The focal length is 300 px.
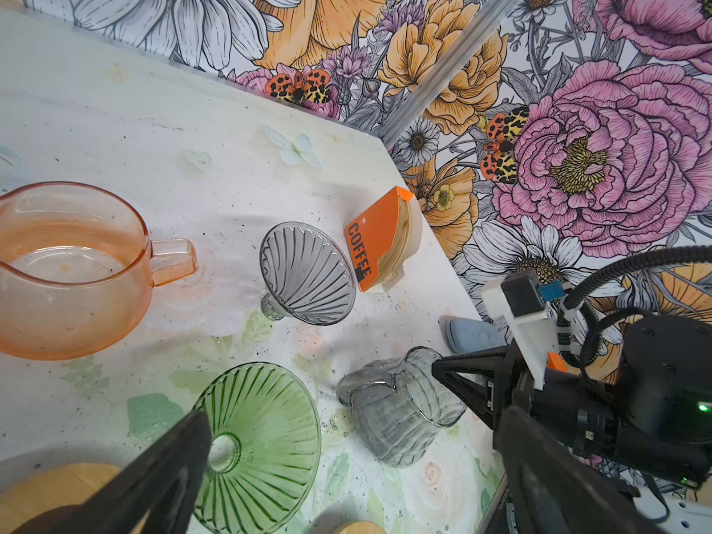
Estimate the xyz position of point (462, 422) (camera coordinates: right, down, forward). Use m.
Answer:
(0.163, 0.221, 0.466)

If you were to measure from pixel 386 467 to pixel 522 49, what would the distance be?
78.1cm

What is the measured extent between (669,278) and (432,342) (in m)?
0.43

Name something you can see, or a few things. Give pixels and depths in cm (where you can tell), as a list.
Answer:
- green dripper (259, 443): 25.1 cm
- grey glass dripper (305, 273)

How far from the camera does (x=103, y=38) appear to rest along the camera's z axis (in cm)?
39.4

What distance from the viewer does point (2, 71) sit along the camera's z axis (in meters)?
0.29

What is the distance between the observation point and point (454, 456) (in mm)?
421

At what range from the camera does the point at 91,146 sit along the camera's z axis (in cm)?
30.9

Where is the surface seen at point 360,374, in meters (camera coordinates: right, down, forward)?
(0.004, 0.110, 0.333)

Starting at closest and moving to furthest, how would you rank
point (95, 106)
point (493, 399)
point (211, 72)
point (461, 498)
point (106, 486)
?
point (106, 486), point (493, 399), point (95, 106), point (461, 498), point (211, 72)

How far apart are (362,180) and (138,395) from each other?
20.08 inches

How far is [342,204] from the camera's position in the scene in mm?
545

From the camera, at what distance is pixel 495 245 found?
712mm

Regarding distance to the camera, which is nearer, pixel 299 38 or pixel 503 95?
pixel 299 38

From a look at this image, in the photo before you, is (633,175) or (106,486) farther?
(633,175)

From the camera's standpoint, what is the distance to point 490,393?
299mm

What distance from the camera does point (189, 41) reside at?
1.510 ft

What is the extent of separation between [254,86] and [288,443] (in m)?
0.58
